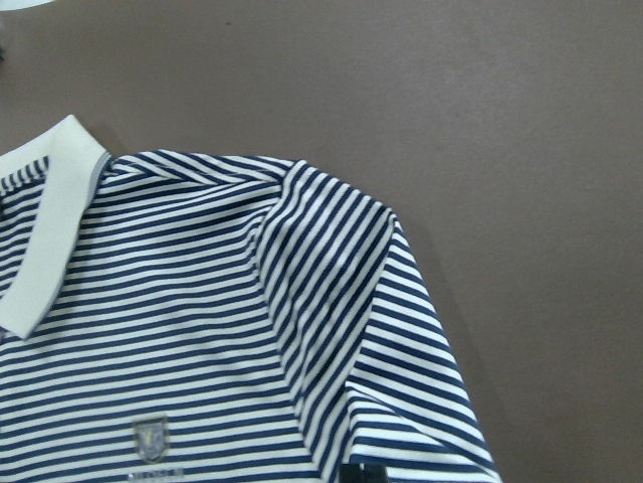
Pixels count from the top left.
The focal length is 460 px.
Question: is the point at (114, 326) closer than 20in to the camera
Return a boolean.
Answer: true

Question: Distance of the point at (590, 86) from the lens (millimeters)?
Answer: The camera sees the point at (590, 86) at a depth of 214mm.

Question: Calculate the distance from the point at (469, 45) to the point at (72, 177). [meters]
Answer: The straight-line distance between the point at (469, 45) and the point at (72, 177) is 0.230m.

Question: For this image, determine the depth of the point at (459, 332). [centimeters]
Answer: The estimated depth of the point at (459, 332) from the camera is 20.8cm.

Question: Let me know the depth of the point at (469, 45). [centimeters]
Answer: The z-distance from the camera to the point at (469, 45) is 23.4cm.

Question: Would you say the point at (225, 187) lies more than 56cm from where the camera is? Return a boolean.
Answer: false

